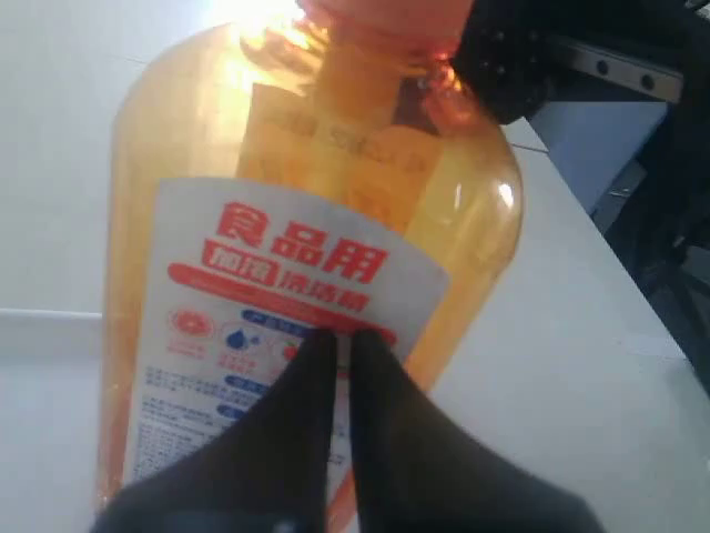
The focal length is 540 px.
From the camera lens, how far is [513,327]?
0.394 meters

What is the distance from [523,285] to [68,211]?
0.336 meters

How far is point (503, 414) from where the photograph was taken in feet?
1.084

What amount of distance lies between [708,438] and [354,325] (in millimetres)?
349

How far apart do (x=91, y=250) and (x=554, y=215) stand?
409 millimetres

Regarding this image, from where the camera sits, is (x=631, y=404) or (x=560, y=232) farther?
(x=560, y=232)

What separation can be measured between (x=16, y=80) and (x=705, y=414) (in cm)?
59.6

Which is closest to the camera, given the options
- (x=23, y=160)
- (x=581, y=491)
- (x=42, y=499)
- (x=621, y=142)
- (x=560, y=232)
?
(x=42, y=499)

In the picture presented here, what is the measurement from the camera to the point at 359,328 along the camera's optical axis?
0.123 meters

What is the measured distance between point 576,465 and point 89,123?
432 millimetres

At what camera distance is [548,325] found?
405 millimetres

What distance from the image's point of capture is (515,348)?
379mm

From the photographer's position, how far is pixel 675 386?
390 mm

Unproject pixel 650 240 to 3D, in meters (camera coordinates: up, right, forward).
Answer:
(0.003, 0.710, 1.314)

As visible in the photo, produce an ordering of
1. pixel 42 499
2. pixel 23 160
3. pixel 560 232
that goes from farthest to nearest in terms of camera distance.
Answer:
pixel 560 232 > pixel 23 160 > pixel 42 499

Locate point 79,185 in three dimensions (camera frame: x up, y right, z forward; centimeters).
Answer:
(3.9, -19.3, 39.0)

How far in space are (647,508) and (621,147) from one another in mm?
999

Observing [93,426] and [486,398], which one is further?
[486,398]

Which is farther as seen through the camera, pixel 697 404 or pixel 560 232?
pixel 560 232

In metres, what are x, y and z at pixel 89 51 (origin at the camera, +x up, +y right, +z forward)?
(0.189, -0.261, 0.548)

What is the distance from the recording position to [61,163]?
40.4 cm

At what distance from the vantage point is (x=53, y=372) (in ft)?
0.912

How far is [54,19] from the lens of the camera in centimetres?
58.3
